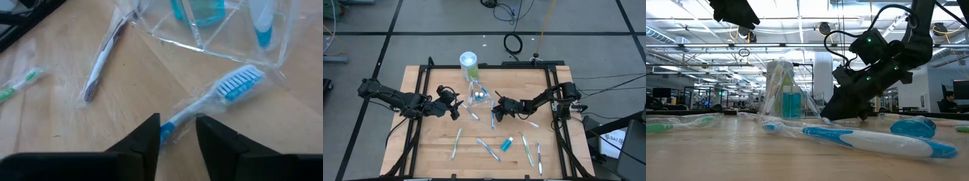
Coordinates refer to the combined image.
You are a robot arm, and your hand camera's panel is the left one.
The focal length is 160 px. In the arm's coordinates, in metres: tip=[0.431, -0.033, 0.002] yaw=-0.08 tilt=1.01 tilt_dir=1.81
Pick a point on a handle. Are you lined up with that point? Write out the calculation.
Handle: pixel (169, 129)
Spot straight below the gripper: (178, 119)
Error right in the image ≈ -0.006 m
Error up in the image ≈ -0.007 m
Image right, in the arm's axes = (cos(yaw), sin(yaw)) = (cos(-0.08), sin(-0.08)) = (0.997, -0.080)
Image up, in the arm's axes = (-sin(yaw), cos(yaw)) = (0.080, 0.997)
Move = error right · image right + error up · image up = -0.006 · (0.997, -0.080) + (-0.007) · (0.080, 0.997) = (-0.007, -0.006) m
Goal = tip + move = (0.431, -0.033) + (-0.007, -0.006) = (0.424, -0.039) m
Distance to move = √((-0.007)² + (-0.006)²) = 0.009 m
Lined up (within 0.02 m)? 0.009 < 0.02, so yes
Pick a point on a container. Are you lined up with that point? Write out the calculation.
Container: pixel (227, 30)
Spot straight below the gripper: (178, 119)
Error right in the image ≈ 0.046 m
Error up in the image ≈ 0.072 m
Image right, in the arm's axes = (cos(yaw), sin(yaw)) = (cos(-0.08), sin(-0.08)) = (0.997, -0.080)
Image up, in the arm's axes = (-sin(yaw), cos(yaw)) = (0.080, 0.997)
Move = error right · image right + error up · image up = 0.046 · (0.997, -0.080) + 0.072 · (0.080, 0.997) = (0.052, 0.068) m
Goal = tip + move = (0.431, -0.033) + (0.052, 0.068) = (0.483, 0.035) m
Distance to move = √(0.052² + 0.068²) = 0.086 m
Lined up (within 0.02 m)? 0.086 ≥ 0.02, so no
